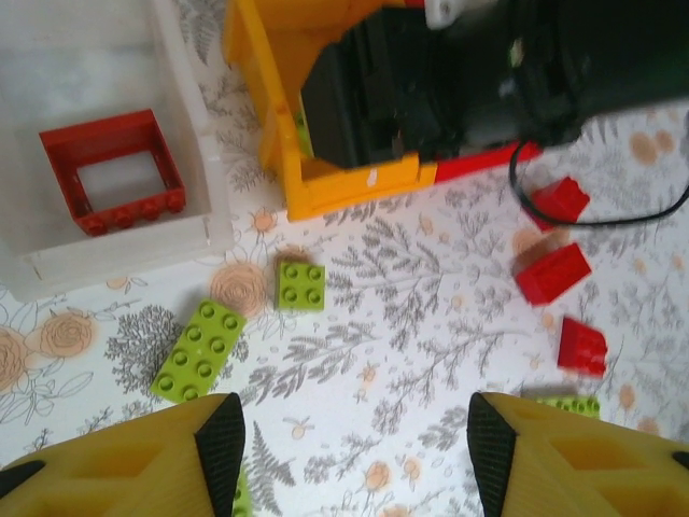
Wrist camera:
> Suppose another picture is butted against this photo's left edge. Is the longer green brick near x=199, y=350 nearer that shared border than the opposite edge?
yes
> From the middle of the image, which direction, left or right, should a sideways sweep go so that it reaches the border having never met the longer green brick near x=199, y=350?
right
